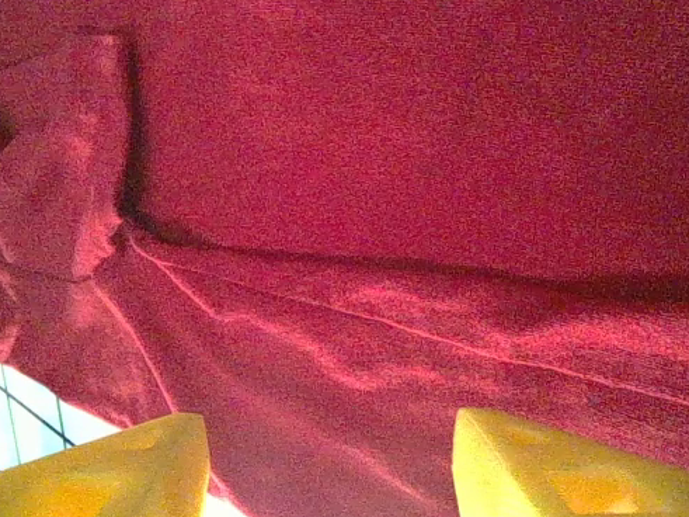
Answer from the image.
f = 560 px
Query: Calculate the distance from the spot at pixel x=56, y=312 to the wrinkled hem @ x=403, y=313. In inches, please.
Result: 9.5in
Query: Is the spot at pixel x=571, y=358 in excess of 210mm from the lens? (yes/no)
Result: No
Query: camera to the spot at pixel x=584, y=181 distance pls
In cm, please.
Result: 12.8cm
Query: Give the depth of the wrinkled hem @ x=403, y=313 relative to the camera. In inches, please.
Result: 6.5in
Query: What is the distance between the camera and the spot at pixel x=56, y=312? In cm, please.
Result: 31.9cm
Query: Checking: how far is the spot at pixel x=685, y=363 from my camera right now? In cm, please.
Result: 12.2cm
